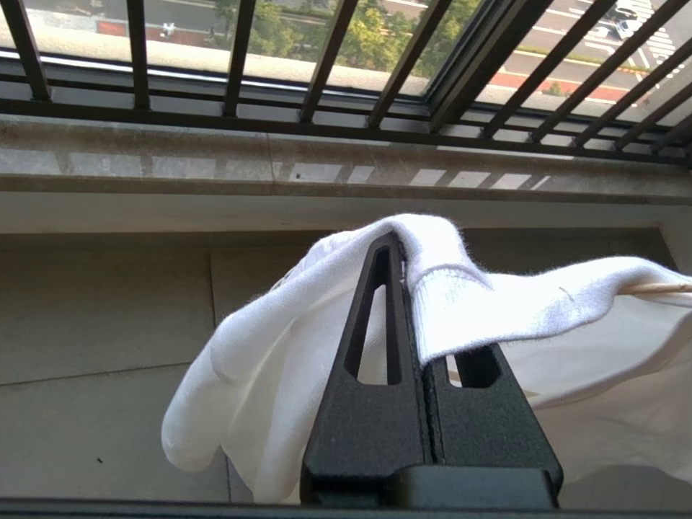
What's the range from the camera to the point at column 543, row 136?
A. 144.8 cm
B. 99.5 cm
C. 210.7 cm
B. 99.5 cm
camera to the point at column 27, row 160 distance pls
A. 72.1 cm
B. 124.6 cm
A. 72.1 cm
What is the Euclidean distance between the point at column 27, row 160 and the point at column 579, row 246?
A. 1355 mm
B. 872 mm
A. 1355 mm
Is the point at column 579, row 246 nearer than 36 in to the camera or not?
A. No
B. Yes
A. No
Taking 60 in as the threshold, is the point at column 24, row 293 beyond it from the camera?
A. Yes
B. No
B. No
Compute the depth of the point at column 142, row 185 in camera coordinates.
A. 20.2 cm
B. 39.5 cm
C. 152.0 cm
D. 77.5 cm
D. 77.5 cm
